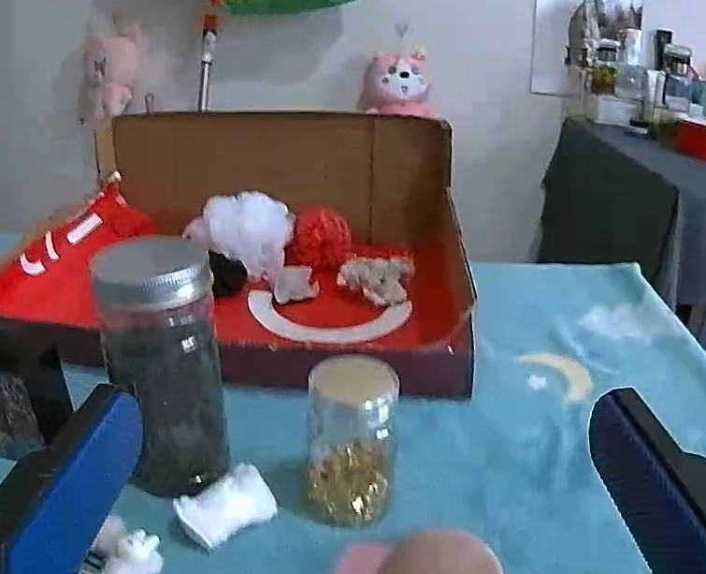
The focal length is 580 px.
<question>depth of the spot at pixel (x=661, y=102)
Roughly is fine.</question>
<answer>It's about 115 centimetres away.</answer>
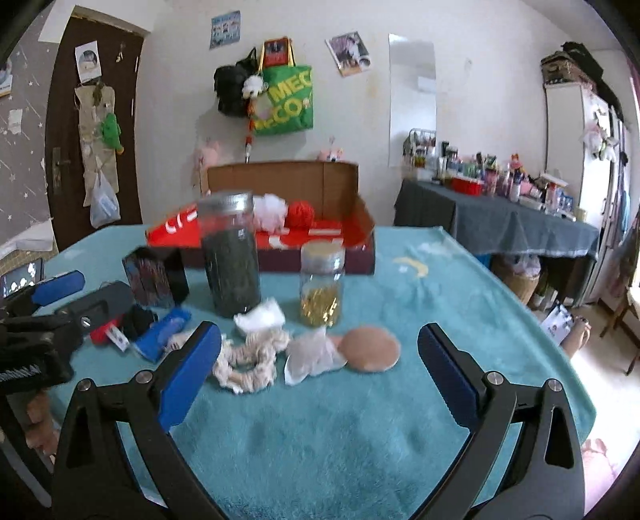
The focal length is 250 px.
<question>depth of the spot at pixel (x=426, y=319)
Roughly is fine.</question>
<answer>It's about 25 centimetres away.</answer>
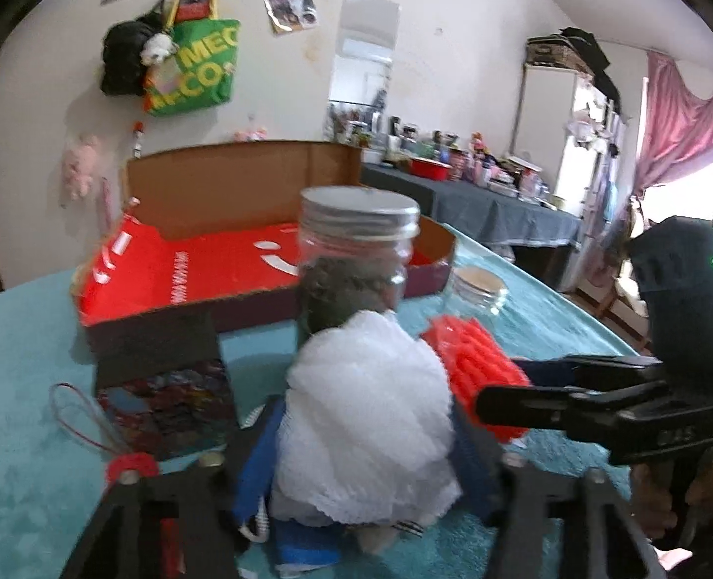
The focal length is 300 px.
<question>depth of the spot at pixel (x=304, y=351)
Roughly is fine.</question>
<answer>It's about 11 centimetres away.</answer>
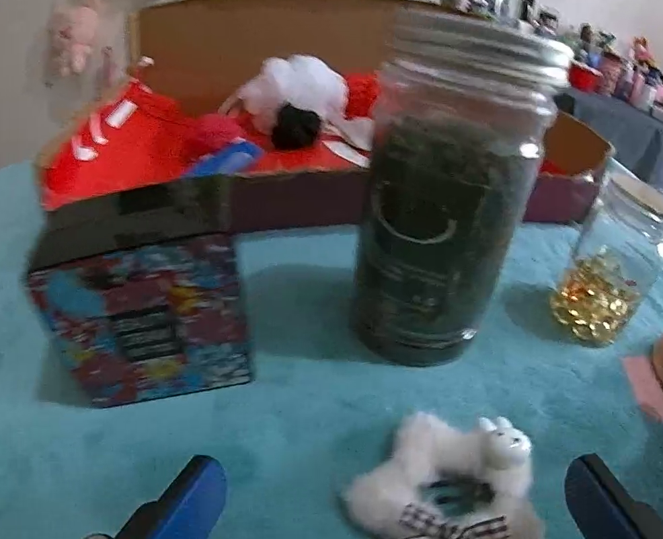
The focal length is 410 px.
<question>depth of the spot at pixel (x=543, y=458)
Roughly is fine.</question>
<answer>It's about 12 centimetres away.</answer>
